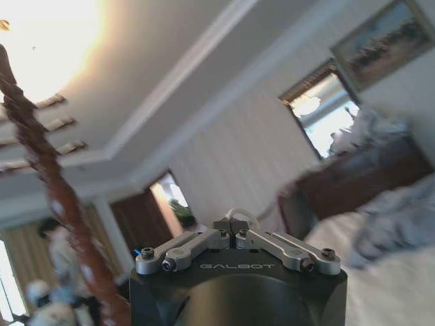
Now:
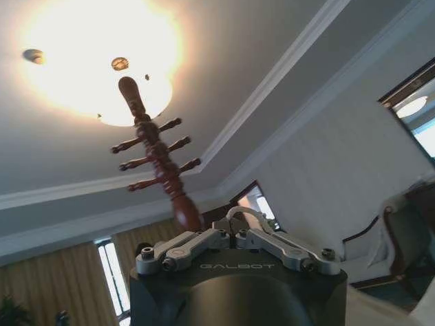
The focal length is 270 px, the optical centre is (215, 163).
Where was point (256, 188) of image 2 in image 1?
[169, 176]
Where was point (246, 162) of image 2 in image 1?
[160, 149]
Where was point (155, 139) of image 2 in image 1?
[29, 119]
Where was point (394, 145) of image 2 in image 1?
[290, 138]
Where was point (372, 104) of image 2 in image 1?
[274, 100]
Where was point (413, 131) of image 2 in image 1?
[305, 128]
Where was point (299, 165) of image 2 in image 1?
[210, 154]
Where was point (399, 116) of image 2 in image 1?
[296, 114]
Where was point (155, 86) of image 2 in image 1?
[45, 59]
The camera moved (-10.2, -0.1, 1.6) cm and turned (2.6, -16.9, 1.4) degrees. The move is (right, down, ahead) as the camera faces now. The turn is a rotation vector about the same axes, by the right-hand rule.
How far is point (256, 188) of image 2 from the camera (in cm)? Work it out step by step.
Same point in image 1: (169, 176)
Lens distortion: small
Without the rotation = (169, 176) rotated by (-2.6, 16.9, -1.4) degrees = (250, 188)
Shift in x = 250 - 256 = -6 px, too small to triangulate
Depth by eye ~ 478.4 cm
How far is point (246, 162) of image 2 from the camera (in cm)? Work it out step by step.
Same point in image 1: (160, 149)
Lens distortion: small
Without the rotation = (160, 149) rotated by (-2.6, 16.9, -1.4) degrees = (240, 162)
Shift in x = 240 - 246 = -6 px, too small to triangulate
Depth by eye ~ 468.1 cm
